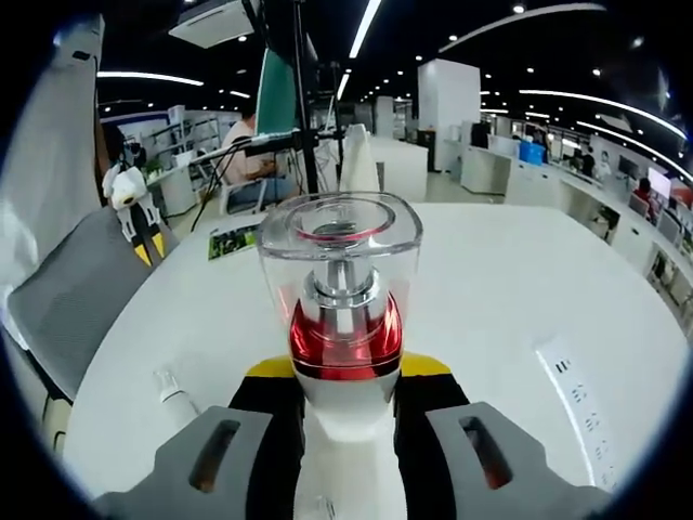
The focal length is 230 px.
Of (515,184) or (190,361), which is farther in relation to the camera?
(515,184)

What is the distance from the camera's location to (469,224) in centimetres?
43.5

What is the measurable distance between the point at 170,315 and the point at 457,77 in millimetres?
5003

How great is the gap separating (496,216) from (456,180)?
3679 mm

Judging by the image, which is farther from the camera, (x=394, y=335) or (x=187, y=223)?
(x=187, y=223)

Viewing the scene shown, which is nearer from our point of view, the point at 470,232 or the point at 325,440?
the point at 325,440

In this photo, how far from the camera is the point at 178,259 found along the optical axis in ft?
1.192

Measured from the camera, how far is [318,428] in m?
0.138

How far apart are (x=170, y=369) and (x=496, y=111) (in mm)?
6554

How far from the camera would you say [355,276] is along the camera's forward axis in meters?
0.063

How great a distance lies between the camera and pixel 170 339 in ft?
0.662

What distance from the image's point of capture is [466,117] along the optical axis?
3.359 metres

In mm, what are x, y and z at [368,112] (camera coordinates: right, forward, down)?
(494, 4778, -3487)

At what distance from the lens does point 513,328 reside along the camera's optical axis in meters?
0.201

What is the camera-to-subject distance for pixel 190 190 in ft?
10.086

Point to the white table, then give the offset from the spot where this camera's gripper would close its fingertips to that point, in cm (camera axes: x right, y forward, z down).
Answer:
[520,281], offset (24.3, 14.0, -1.8)

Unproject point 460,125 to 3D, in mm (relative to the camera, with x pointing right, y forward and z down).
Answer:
(2130, 3456, -2476)

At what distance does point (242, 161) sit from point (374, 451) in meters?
1.671
